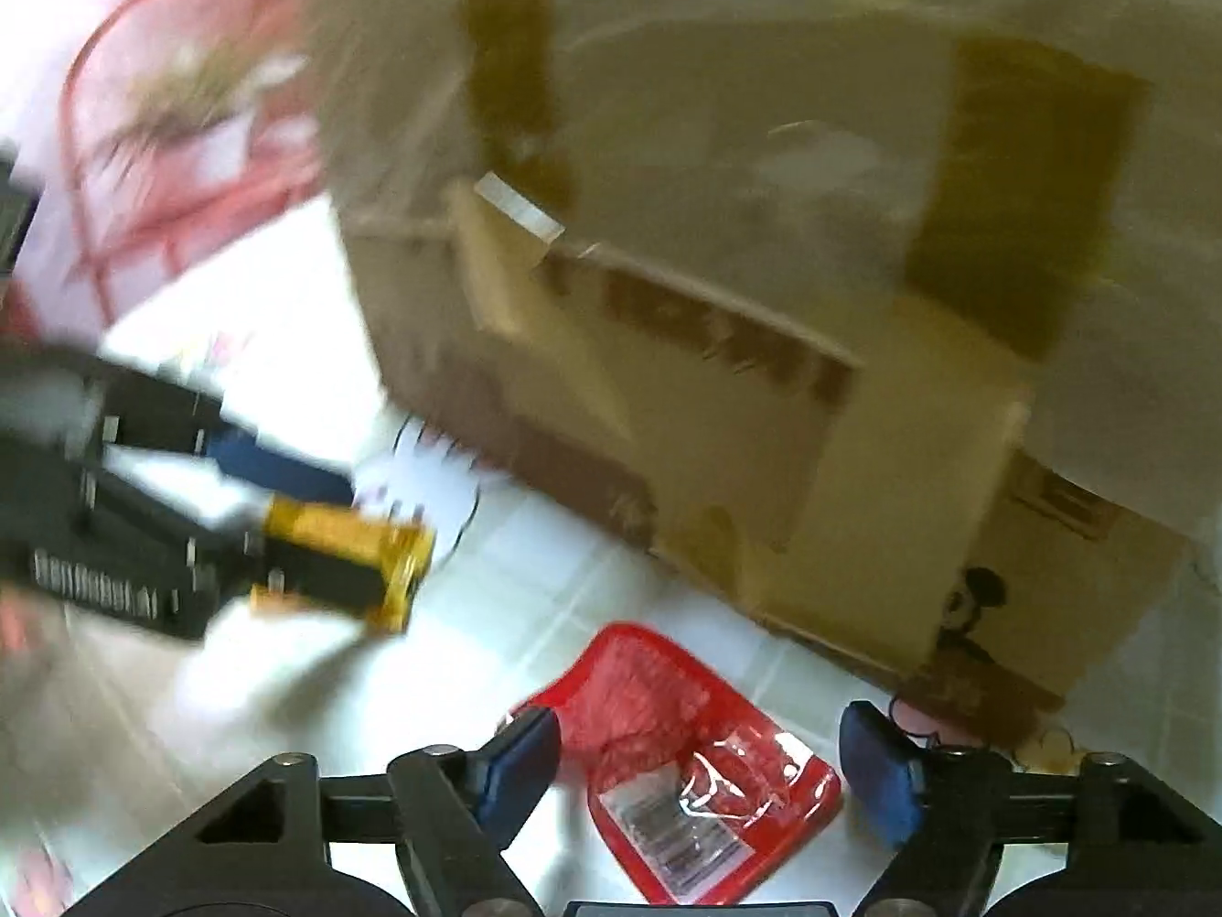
The estimated width of the red packet is 5.3 cm.
Measured from the camera, the red packet is 17.0 cm away.
